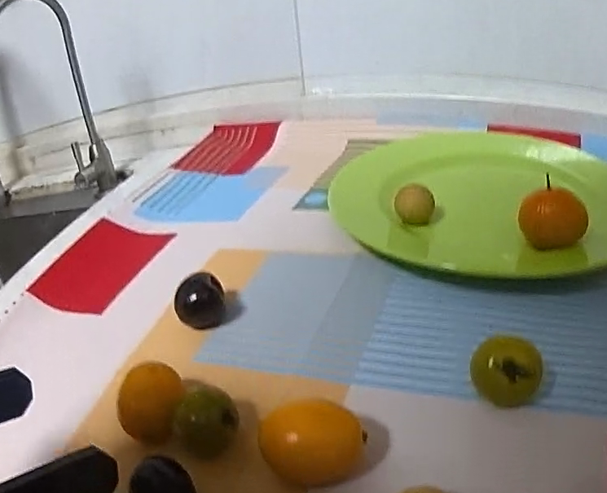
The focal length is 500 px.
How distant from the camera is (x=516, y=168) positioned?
0.367 m

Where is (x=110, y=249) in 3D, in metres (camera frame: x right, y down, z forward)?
(-0.149, -0.005, 0.370)

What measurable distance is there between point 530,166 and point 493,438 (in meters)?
0.260

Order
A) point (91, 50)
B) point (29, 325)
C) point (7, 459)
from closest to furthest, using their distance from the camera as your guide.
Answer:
point (7, 459) < point (29, 325) < point (91, 50)

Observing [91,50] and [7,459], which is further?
[91,50]

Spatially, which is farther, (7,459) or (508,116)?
(508,116)

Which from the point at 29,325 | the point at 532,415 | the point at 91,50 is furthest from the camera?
the point at 91,50

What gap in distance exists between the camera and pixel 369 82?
0.483 metres

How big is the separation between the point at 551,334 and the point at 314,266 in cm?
14.0

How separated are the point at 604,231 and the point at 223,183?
308 millimetres

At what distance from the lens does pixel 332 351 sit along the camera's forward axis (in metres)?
0.231

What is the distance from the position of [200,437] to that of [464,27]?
0.405 meters

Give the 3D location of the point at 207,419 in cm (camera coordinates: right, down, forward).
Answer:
(-3.9, 6.4, 18.3)

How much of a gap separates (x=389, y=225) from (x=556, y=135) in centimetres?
21.7

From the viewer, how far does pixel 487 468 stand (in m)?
0.160

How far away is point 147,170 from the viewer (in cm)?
54.4

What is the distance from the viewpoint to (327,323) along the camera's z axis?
9.83 inches

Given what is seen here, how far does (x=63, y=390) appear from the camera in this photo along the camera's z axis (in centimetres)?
24.7

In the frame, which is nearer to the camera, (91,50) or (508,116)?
(508,116)

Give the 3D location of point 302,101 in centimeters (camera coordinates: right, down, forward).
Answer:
(-0.6, -15.0, 50.6)

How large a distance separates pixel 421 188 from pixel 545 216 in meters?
0.080

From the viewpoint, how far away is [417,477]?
0.164 m

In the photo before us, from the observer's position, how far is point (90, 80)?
1.995 ft
